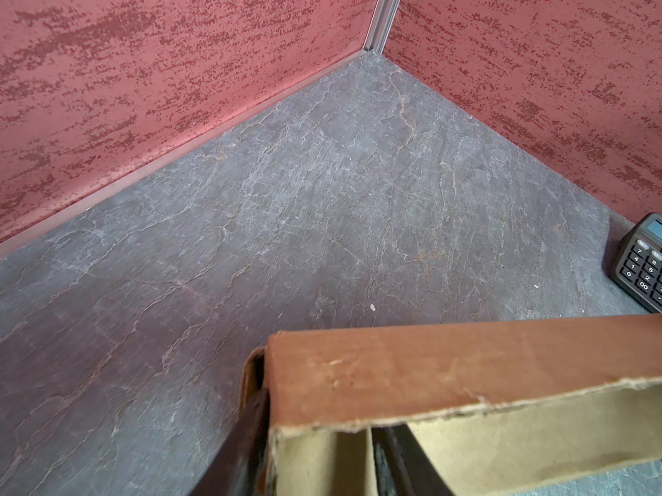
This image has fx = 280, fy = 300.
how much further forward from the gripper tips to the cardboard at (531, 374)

6 millimeters.

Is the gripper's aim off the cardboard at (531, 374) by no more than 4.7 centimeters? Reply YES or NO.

NO.

